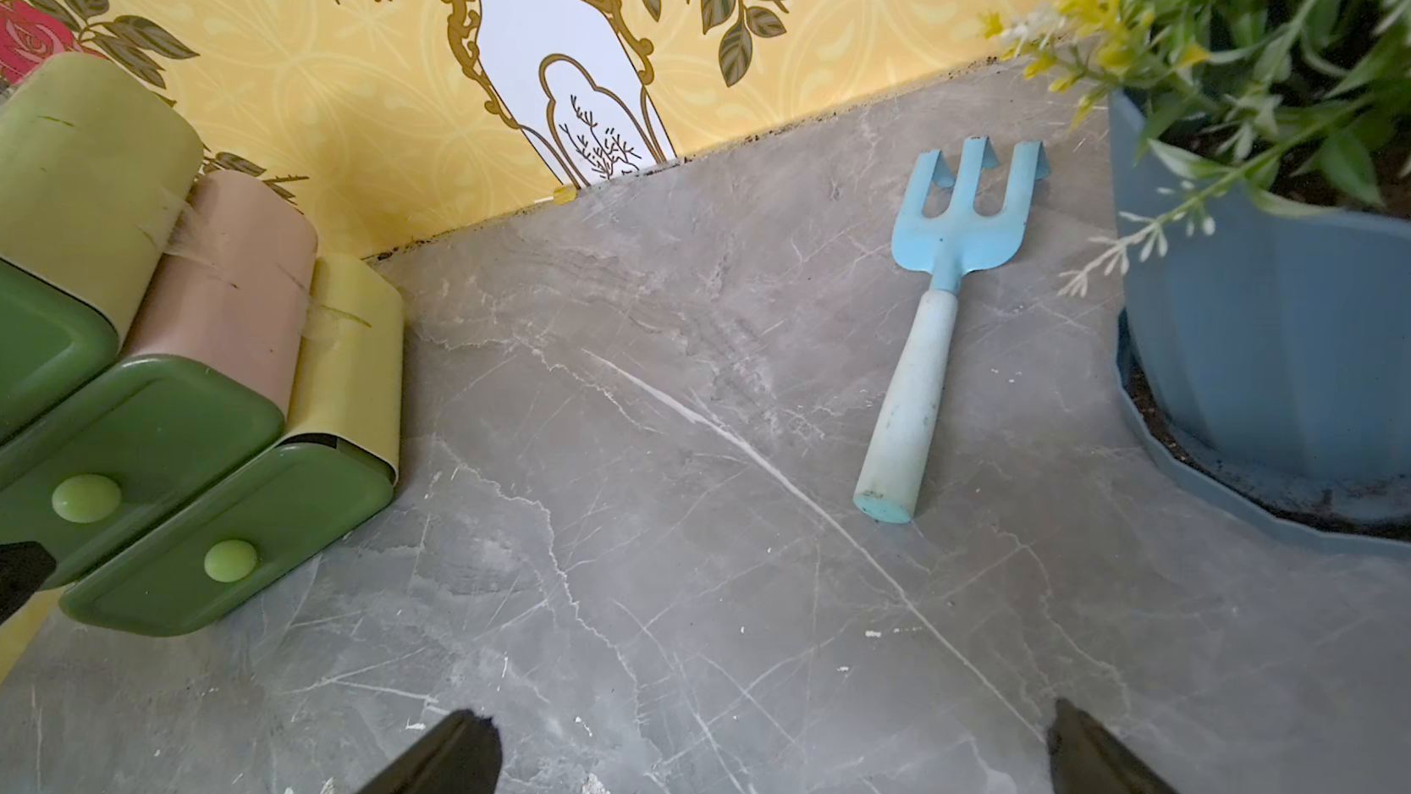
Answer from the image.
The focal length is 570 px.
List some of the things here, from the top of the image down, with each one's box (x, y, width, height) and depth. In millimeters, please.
blue garden hand fork: [854, 137, 196, 386]; 279 mm
yellow plastic object: [282, 255, 122, 223]; 382 mm
green drawer box: [61, 438, 332, 199]; 350 mm
yellow plastic object: [203, 539, 56, 45]; 351 mm

